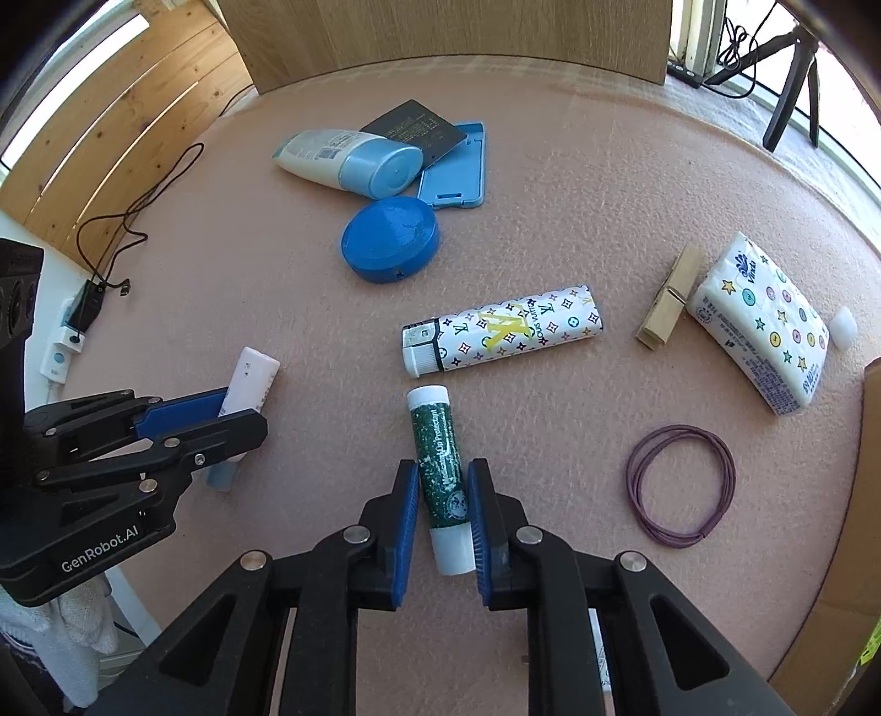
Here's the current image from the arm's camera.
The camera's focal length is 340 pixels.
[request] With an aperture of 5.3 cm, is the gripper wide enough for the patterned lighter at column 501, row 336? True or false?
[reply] True
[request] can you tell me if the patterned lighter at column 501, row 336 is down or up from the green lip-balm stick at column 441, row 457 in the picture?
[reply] up
